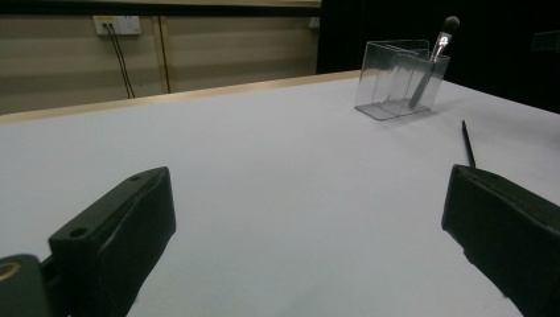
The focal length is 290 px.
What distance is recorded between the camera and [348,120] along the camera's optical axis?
0.412 metres

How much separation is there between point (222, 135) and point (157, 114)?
10.6 centimetres

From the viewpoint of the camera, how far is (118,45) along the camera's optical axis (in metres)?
1.256

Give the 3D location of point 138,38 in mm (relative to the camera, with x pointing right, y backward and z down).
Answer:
(-641, -1290, -542)

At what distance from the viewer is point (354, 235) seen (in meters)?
0.225

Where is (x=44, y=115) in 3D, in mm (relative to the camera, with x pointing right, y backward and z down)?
(-335, -404, -61)

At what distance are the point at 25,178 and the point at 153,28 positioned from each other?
1274mm

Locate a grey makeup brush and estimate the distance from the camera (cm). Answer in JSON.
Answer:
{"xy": [433, 62], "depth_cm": 40.7}

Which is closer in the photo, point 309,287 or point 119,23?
point 309,287

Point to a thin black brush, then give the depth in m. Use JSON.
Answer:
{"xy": [466, 141], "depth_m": 0.371}

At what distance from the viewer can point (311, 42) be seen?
185.4 cm

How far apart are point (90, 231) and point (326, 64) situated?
4.998 feet

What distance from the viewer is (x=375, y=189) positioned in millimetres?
276

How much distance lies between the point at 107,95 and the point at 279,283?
143.1 cm

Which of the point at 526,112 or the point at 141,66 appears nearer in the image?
the point at 526,112

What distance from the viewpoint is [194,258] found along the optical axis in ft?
0.643

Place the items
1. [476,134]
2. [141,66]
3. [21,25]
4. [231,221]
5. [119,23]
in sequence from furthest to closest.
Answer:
[141,66] > [119,23] > [21,25] > [476,134] > [231,221]

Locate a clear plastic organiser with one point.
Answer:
(399, 79)

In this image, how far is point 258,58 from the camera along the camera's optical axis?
169.3 centimetres

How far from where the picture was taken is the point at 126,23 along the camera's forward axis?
122.2 centimetres
